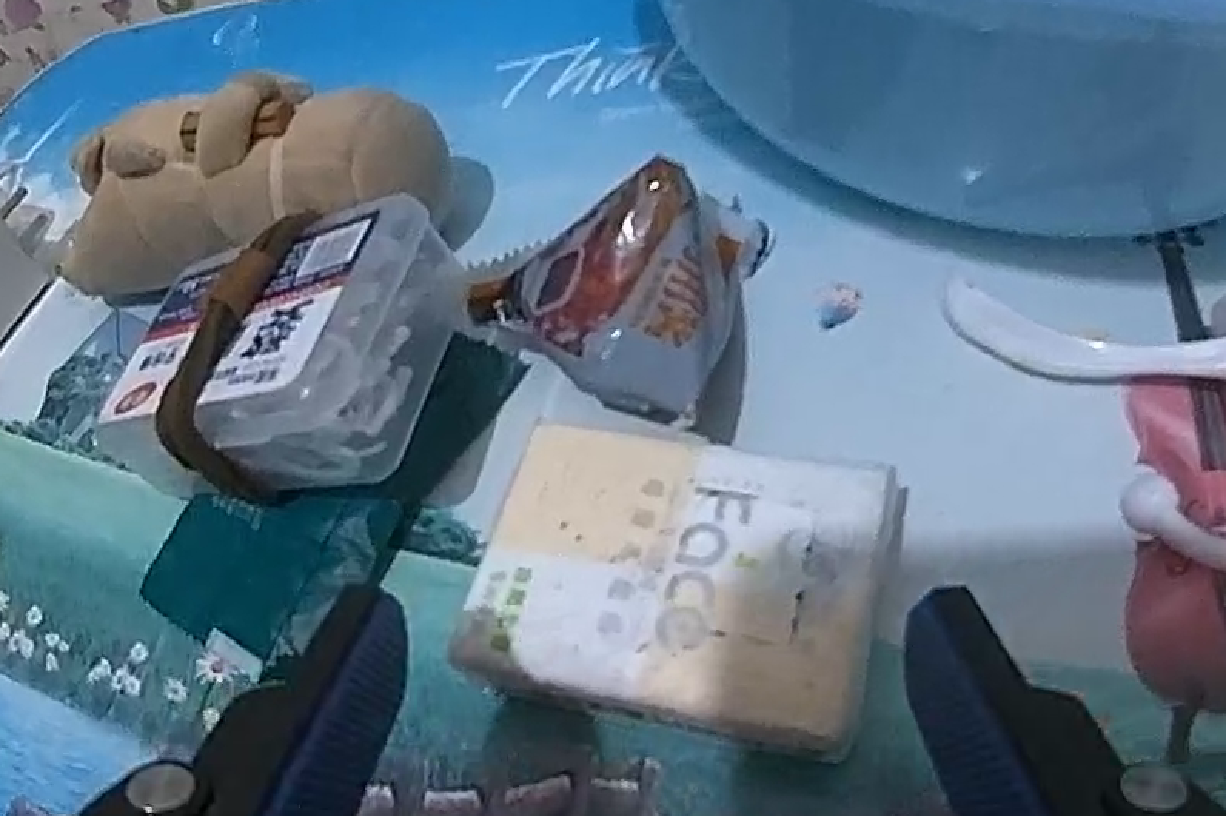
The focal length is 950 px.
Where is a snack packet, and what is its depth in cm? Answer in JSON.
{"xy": [638, 284], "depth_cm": 17.3}
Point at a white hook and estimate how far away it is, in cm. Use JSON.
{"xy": [1214, 357], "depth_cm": 15.7}
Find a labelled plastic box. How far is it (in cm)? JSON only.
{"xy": [307, 361], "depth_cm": 14.7}
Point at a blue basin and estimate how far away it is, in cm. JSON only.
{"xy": [977, 53], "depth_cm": 14.3}
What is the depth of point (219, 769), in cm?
7.6
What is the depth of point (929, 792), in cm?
13.2
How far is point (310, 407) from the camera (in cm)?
14.7
